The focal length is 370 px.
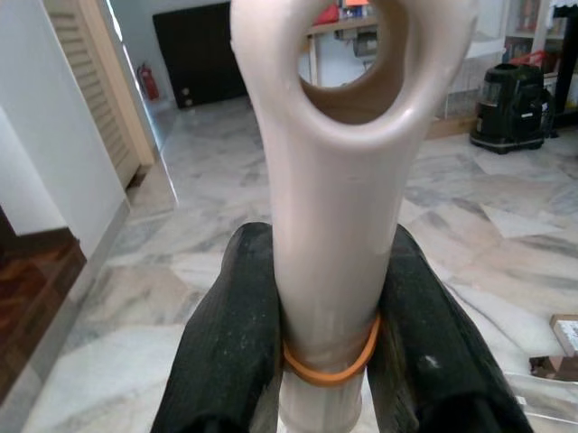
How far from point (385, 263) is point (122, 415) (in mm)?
1092

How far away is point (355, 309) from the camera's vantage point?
6.4 centimetres

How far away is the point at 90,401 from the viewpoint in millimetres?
974

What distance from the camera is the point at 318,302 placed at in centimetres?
6.3

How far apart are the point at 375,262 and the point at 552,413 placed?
1.02 m

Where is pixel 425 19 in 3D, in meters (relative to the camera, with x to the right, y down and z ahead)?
(0.025, -0.037, 0.069)

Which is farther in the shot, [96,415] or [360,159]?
[96,415]

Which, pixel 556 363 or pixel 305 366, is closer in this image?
pixel 305 366

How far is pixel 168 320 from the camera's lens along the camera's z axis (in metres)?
1.20

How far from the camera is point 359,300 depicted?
0.209 ft

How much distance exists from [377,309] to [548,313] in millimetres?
1197

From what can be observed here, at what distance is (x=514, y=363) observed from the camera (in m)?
0.91

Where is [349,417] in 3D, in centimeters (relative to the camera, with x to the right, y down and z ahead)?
(1.6, 5.6, 10.1)

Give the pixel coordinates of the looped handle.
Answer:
(335, 190)

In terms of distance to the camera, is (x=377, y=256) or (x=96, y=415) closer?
(x=377, y=256)

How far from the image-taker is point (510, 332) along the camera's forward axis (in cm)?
98.0

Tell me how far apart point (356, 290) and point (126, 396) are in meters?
1.12

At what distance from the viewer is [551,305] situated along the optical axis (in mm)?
1036
